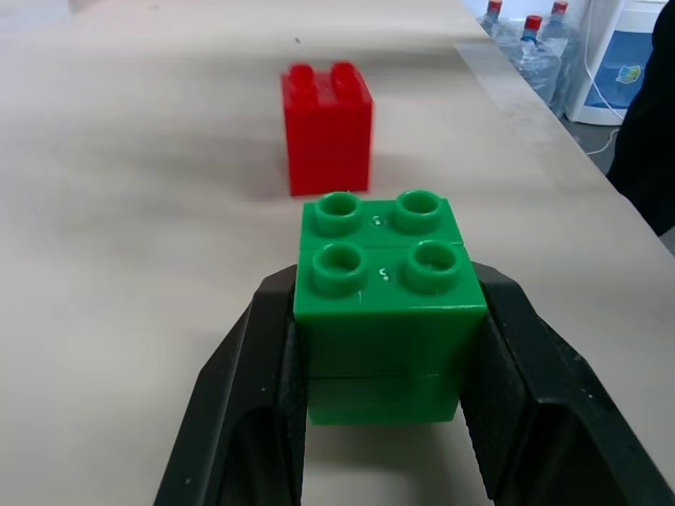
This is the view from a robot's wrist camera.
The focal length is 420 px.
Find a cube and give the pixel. (382, 302)
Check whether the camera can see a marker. No
